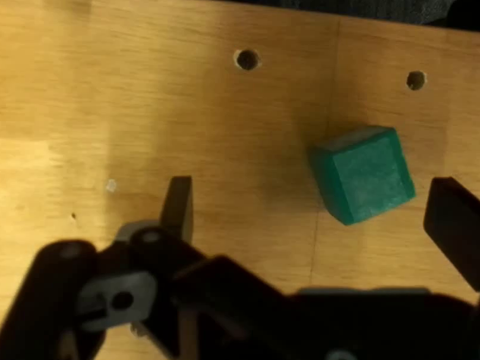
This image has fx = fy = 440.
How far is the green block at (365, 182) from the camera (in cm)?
19.2
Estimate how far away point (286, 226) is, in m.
0.208
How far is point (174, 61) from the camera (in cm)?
19.2
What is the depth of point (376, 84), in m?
0.206
